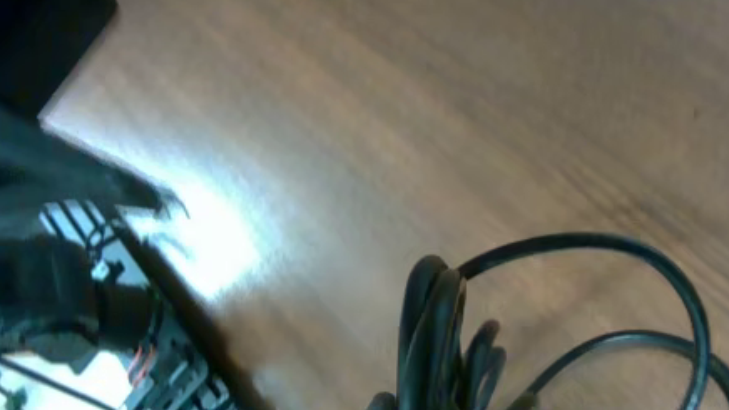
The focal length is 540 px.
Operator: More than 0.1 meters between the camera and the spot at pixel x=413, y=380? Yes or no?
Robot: No
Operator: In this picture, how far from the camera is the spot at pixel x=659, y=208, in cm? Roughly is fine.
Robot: 40 centimeters from the camera.
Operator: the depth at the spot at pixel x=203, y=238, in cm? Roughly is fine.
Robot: 57 centimeters.
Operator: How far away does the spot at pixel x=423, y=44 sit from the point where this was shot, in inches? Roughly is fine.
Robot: 21 inches, roughly.
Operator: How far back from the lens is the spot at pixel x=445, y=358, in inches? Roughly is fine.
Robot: Somewhere near 4 inches.
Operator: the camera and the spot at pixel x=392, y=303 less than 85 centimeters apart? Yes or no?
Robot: Yes
